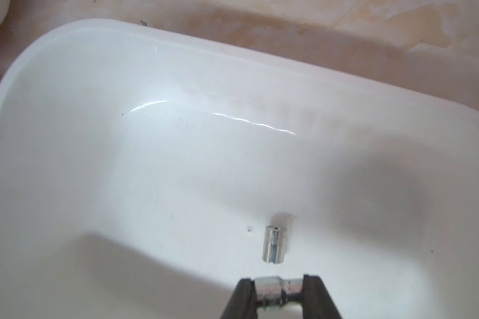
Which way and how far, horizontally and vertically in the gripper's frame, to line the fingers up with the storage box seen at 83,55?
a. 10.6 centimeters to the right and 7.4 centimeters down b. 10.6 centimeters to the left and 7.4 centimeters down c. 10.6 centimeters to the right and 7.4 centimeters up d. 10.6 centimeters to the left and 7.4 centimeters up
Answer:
d. 10.6 centimeters to the left and 7.4 centimeters up
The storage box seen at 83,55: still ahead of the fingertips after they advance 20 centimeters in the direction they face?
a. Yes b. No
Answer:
b. No
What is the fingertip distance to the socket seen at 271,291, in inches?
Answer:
0.2 inches
